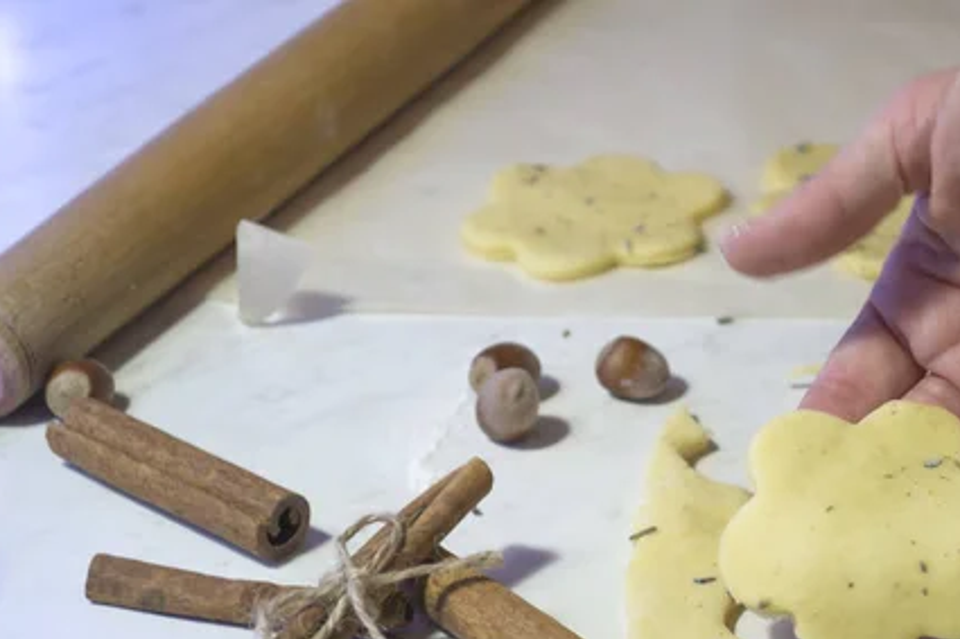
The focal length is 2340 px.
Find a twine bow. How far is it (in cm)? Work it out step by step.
Position in the image: (351, 592)
Opposite edges: (258, 635), (495, 552)
Apparent size = √((495 − 258)² + (635 − 552)²) = 251 px
Real size ≈ 5.4 cm
Distance from the camera = focal length × real size / apparent size = 2340 × 5.4 / 251 = 50.3 cm
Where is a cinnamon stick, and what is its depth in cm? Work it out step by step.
Position in the image: (181, 592)
Opposite edges: (86, 581), (405, 619)
Apparent size = √((405 − 86)² + (619 − 581)²) = 321 px
Real size ≈ 7.1 cm
Distance from the camera = focal length × real size / apparent size = 2340 × 7.1 / 321 = 51.8 cm
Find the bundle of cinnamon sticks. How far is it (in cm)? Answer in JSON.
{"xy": [439, 599], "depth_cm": 51.5}
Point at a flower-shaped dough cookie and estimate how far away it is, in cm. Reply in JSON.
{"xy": [877, 534], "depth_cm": 49.0}
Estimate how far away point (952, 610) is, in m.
0.49
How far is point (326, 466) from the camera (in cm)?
57.6
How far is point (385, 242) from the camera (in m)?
0.69
